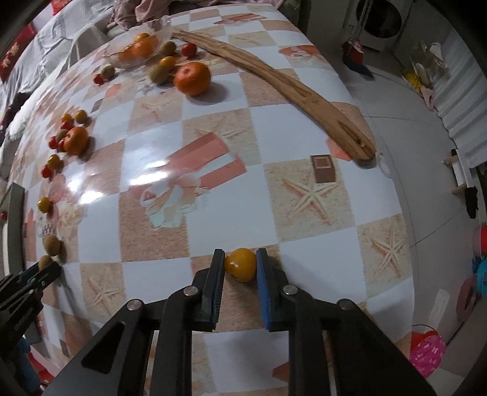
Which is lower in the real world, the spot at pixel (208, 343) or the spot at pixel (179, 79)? the spot at pixel (208, 343)
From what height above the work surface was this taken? 13.4 cm
